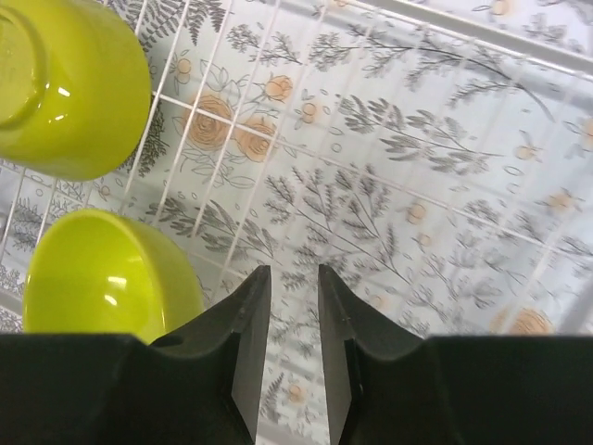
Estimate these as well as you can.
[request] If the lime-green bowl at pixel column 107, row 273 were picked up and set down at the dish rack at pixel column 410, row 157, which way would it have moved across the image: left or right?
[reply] Right
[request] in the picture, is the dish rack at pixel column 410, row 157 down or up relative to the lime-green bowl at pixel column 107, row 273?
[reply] Up
